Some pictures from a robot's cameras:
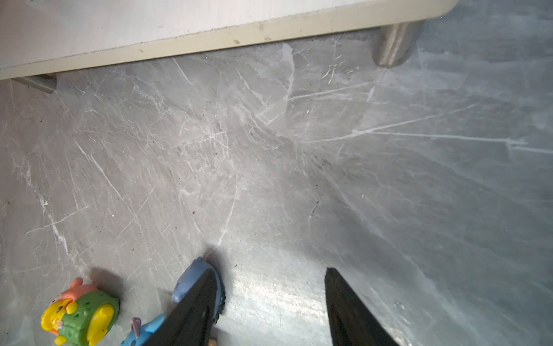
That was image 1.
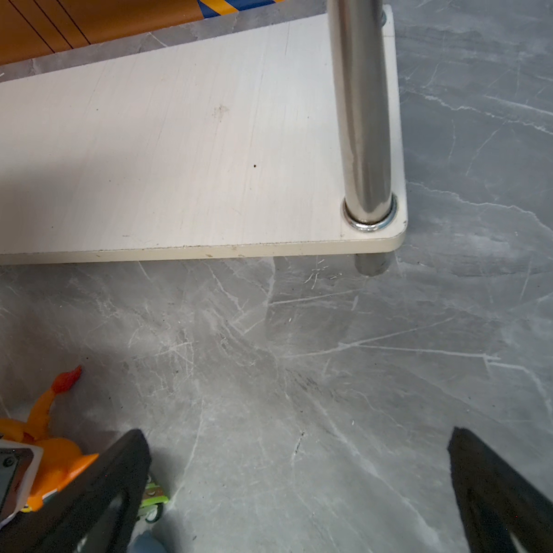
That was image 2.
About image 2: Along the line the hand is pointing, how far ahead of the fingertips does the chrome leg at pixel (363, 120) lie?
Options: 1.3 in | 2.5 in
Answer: 2.5 in
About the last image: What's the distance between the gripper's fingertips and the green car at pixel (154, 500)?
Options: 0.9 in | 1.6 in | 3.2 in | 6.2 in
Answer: 6.2 in
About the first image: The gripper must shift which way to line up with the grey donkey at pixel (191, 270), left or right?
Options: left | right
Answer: left
